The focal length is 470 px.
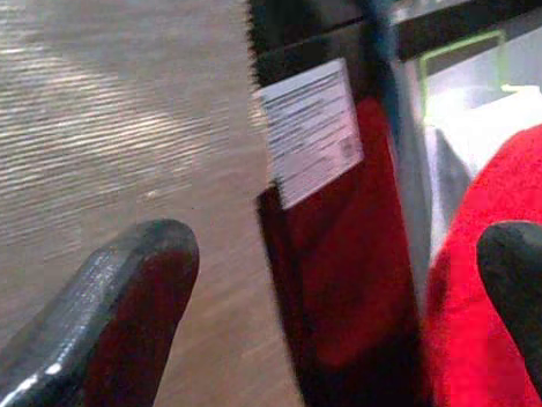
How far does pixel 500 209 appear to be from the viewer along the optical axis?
285 millimetres

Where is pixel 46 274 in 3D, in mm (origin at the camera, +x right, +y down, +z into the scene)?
(-66, 21, 144)

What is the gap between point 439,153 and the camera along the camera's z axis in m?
0.583

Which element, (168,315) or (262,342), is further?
(262,342)

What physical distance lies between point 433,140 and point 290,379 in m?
0.445

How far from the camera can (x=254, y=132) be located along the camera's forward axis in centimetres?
18.4

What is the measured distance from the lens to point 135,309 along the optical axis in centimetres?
7.4

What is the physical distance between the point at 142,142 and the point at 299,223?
0.087m

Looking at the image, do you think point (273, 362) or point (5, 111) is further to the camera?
point (273, 362)

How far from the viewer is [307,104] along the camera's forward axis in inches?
8.30

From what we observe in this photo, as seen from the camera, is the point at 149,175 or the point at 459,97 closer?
the point at 149,175

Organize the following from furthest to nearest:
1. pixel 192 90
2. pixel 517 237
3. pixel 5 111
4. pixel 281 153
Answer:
1. pixel 281 153
2. pixel 192 90
3. pixel 5 111
4. pixel 517 237

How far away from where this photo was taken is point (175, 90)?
0.523 feet

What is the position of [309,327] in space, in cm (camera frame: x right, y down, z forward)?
(1.9, 6.1, 22.9)

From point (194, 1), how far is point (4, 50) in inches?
2.38

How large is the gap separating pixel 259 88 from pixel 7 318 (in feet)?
0.383

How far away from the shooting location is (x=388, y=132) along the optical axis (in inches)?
10.32

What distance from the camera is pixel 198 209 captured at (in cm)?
17.2

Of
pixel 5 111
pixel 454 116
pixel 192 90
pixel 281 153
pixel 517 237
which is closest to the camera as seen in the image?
pixel 517 237

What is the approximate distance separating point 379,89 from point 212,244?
5.23 inches

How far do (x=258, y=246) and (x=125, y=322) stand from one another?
0.413 ft

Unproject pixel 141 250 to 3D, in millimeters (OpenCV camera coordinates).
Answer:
(-22, 8, 80)

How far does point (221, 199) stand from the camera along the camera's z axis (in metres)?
0.178
